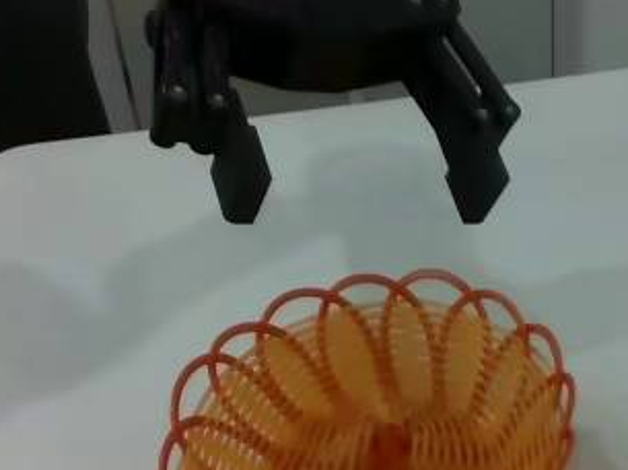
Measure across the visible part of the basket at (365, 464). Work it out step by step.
Real size ≈ 15.4 cm
Opposite edges: (161, 464), (565, 464)
Apparent size = 565 - 161 = 404 px
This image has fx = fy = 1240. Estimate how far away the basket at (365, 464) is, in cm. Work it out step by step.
Depth = focal length * real size / apparent size = 1240 * 15.4 / 404 = 47.3 cm
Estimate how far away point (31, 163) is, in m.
0.708
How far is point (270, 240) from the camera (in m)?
0.630
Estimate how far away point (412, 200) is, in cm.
66.2
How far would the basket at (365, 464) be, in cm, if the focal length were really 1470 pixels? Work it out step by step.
Depth = focal length * real size / apparent size = 1470 * 15.4 / 404 = 56.0 cm
